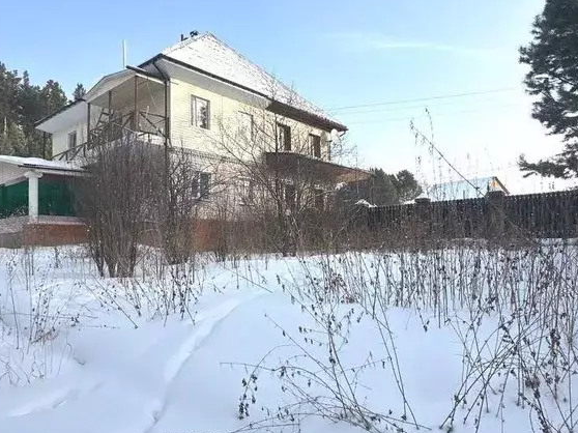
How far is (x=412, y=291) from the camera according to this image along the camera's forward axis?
13.5ft

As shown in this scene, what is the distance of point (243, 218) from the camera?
34.0 feet

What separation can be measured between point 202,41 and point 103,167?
1421cm

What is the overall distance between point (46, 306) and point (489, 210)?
4576 mm

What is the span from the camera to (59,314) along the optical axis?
4.53m

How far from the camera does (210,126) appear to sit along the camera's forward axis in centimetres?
1903

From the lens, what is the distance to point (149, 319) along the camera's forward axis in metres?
4.33

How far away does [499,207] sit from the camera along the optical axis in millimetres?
4871

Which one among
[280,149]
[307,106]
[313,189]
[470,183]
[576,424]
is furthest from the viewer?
[307,106]

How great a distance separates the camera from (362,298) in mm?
4073

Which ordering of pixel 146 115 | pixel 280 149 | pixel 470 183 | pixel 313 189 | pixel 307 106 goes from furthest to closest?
pixel 307 106 → pixel 146 115 → pixel 280 149 → pixel 313 189 → pixel 470 183

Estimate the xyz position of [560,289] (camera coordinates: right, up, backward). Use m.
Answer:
(1.89, -0.51, -3.46)

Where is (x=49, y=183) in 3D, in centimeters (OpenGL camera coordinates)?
(-927, 125, -1913)

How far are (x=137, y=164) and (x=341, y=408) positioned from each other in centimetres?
546

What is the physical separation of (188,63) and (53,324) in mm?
14734

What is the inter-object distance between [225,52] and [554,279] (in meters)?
19.5

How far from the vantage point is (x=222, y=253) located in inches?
334

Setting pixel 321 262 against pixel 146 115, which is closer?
pixel 321 262

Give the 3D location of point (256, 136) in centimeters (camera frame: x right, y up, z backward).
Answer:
(-88, 213, -1334)

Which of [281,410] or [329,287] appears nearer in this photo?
[281,410]

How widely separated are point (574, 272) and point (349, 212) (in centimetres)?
654

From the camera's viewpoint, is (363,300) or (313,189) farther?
(313,189)

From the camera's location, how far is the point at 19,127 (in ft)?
136
